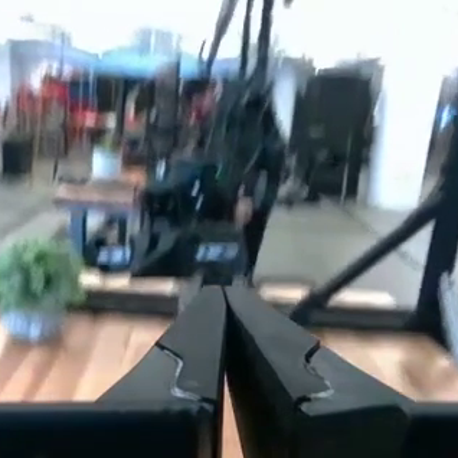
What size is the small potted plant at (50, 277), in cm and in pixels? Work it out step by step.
Actual size: about 13.7 cm
Endpoints: (0, 314), (78, 257)
Apparent size = sqrt((78 - 0)^2 + (314 - 257)^2) = 97 px
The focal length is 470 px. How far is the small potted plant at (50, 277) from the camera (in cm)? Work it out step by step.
Depth = focal length * actual size / apparent size = 470 * 13.7 / 97 = 66.4 cm
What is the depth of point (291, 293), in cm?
88.4
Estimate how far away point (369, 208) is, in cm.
566.4
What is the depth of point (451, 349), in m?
0.735
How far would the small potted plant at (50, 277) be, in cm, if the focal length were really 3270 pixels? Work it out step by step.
Depth = focal length * actual size / apparent size = 3270 * 13.7 / 97 = 461.8 cm
